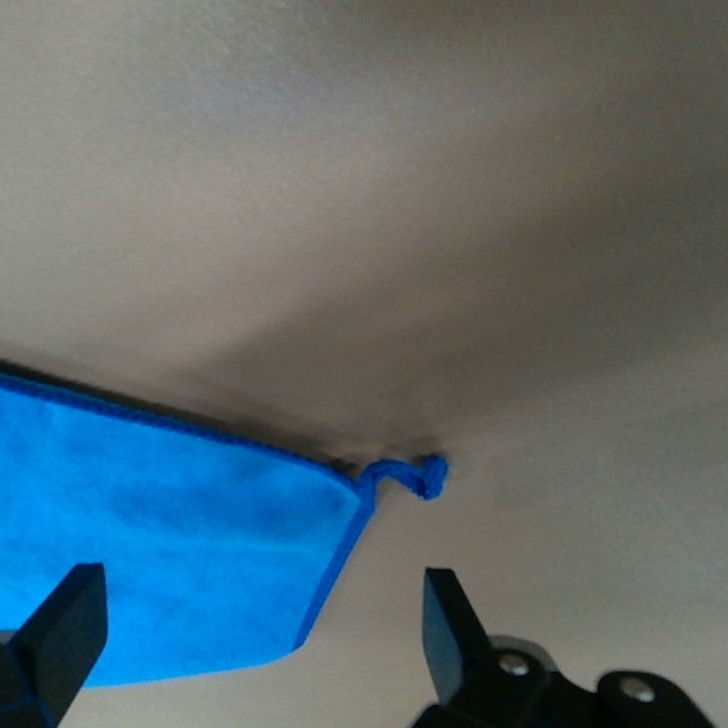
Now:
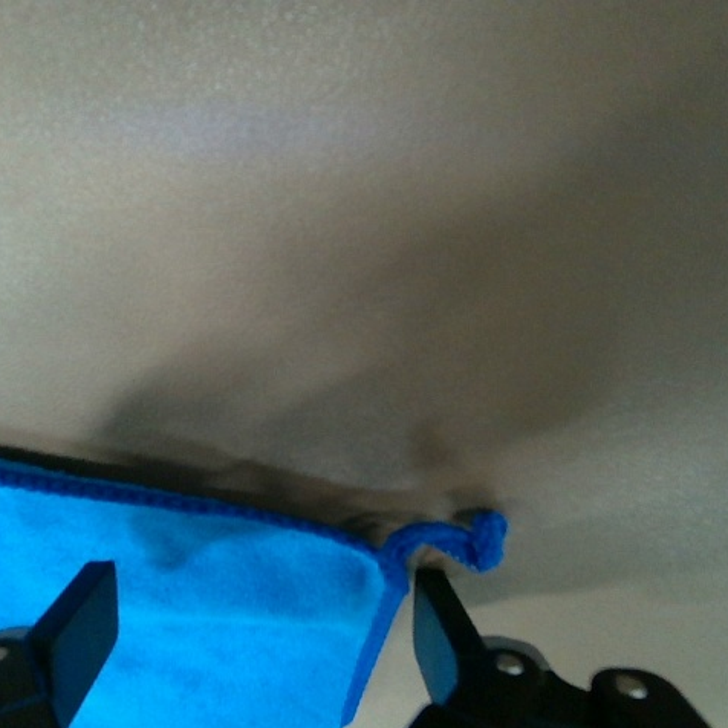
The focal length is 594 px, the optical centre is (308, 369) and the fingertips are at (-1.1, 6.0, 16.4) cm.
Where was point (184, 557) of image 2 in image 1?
[198, 485]
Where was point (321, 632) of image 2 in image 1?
[293, 559]
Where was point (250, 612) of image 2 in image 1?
[241, 536]
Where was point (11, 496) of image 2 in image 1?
[64, 423]
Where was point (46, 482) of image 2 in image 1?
[108, 410]
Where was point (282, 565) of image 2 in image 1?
[276, 494]
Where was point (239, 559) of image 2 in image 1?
[244, 488]
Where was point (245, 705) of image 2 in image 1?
[213, 631]
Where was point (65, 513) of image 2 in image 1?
[106, 441]
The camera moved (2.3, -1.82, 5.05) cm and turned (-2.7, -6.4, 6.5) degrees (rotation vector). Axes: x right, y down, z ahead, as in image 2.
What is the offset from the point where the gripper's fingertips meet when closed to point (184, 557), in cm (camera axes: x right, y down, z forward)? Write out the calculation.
Match in image 1: (198, 485)
Lens distortion: small
Corrected for the turn = (198, 485) rotated by (2.7, 6.4, -6.5) degrees = (278, 463)
Shift in x = 278 - 184 = 94 px
Pixels from centre = 278 - 308 = -30 px
Depth = (focal length · move right - pixels from centre · move ahead) / shift = (594 · 2.3 - (-30) · 5.05) / 94 = (1366.2 - (-151.5)) / 94 = 1517.7 / 94 = 16.1 cm
Right of the camera = (x - centre x) · depth / focal length = (184 - 308) · 16.1 / 594 = -3.4 cm
Down from the camera = (y - centre y) · depth / focal length = (557 - 369) · 16.1 / 594 = 5.1 cm
From the fingertips = (right, down, depth) - fingertips = (-3.4, 5.1, 16.1) - (-1.1, 6.0, 16.4) = (-2.3, -0.9, -0.3) cm
Would closing now pinch that exact spot? maybe
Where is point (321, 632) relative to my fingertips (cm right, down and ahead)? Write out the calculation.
Match in image 1: (293, 559)
Lens distortion: small
Corrected for the turn = (293, 559) rotated by (2.7, 6.4, -6.5) degrees = (379, 526)
Shift in y = 526 - 632 = -106 px
Pixels from centre = 526 - 369 = 157 px
Depth = (focal length · move down - pixels from centre · move ahead) / shift = (594 · (-1.82) - 157 · 5.05) / (-106) = (-1081.08 - 792.85) / (-106) = -1873.93 / (-106) = 17.7 cm
Right of the camera = (x - centre x) · depth / focal length = (321 - 308) · 17.7 / 594 = 0.4 cm
Down from the camera = (y - centre y) · depth / focal length = (632 - 369) · 17.7 / 594 = 7.8 cm
From the fingertips = (right, down, depth) - fingertips = (0.4, 7.8, 17.7) - (-1.1, 6.0, 16.4) = (1.5, 1.8, 1.3) cm
Would closing now pinch that exact spot? no
